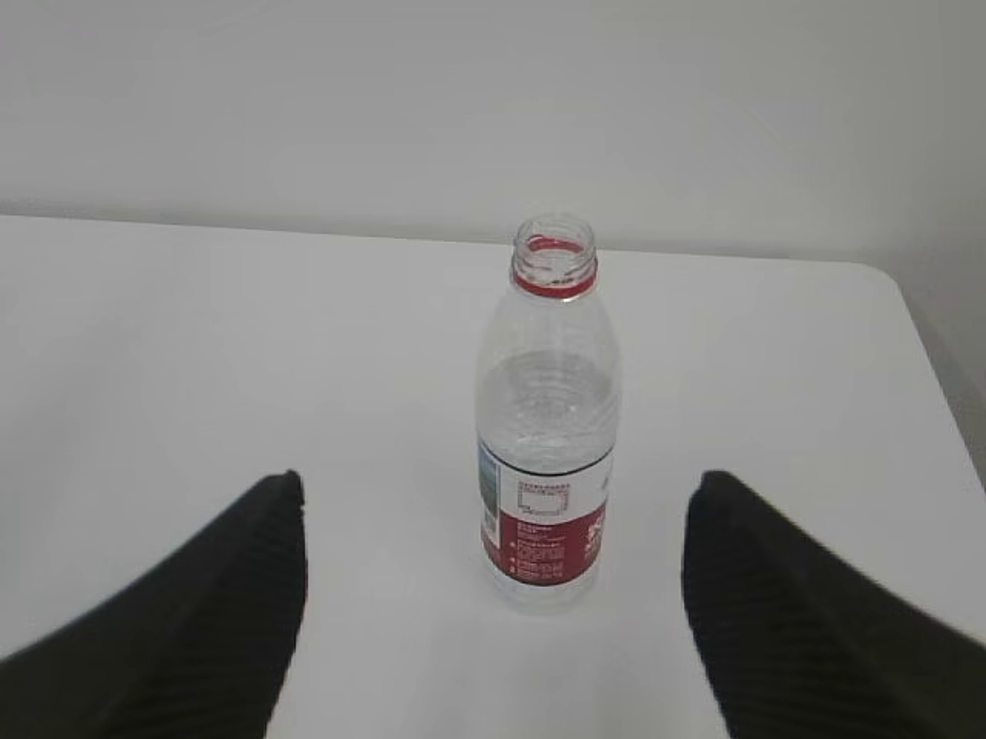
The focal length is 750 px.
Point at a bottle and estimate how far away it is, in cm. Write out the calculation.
Pixel: (547, 425)
Opposite edges: (475, 409), (620, 409)
Size in the image = 620 - 475 = 145 px
True size ≈ 6.0 cm
Distance = focal length × true size / size in the image = 750 × 6.0 / 145 = 31.0 cm
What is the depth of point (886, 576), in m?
0.409
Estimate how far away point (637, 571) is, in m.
0.413
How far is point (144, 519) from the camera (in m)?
0.442
